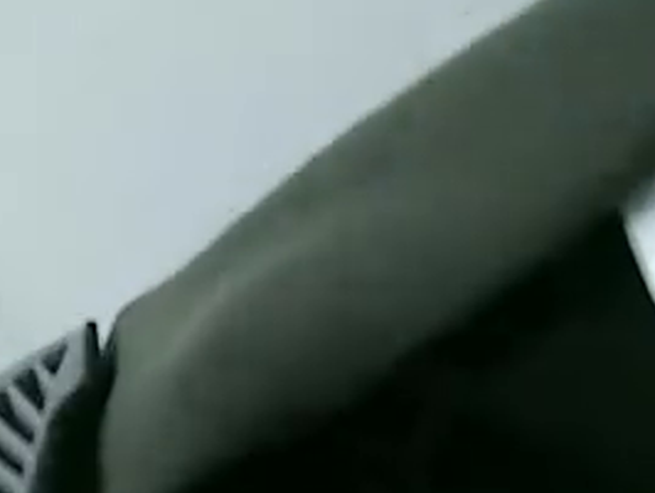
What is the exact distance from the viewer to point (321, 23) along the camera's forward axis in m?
0.52

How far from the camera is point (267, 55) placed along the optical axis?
0.53m

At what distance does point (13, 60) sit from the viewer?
0.56 meters

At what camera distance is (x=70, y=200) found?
58.6 cm

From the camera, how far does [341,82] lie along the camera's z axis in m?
0.53

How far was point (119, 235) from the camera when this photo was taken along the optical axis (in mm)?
586

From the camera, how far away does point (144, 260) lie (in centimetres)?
59.9
